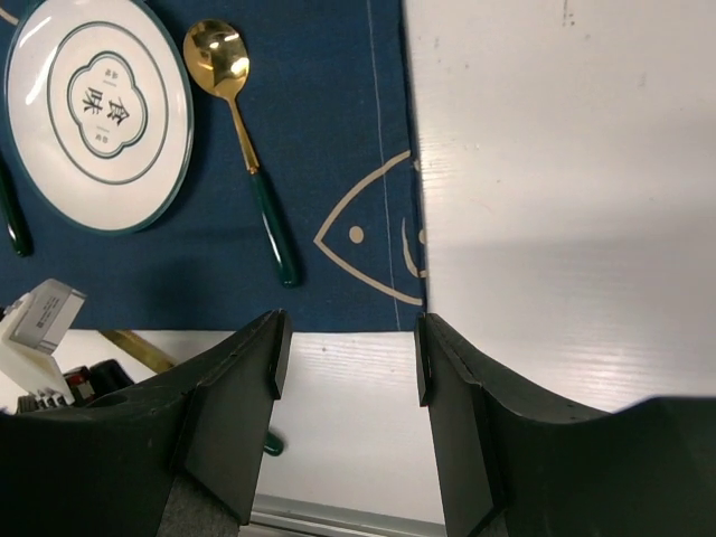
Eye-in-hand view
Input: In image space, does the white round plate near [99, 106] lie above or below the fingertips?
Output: above
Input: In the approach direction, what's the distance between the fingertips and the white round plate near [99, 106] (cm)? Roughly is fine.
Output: about 23 cm
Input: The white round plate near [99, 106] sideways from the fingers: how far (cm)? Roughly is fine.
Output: left 20 cm
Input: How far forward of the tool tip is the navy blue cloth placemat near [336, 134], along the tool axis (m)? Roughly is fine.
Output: about 0.17 m
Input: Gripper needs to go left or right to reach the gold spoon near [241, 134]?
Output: left
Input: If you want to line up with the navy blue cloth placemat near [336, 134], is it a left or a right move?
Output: left
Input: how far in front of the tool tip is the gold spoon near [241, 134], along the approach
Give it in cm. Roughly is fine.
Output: about 18 cm
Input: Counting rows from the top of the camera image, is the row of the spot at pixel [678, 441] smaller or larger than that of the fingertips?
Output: larger
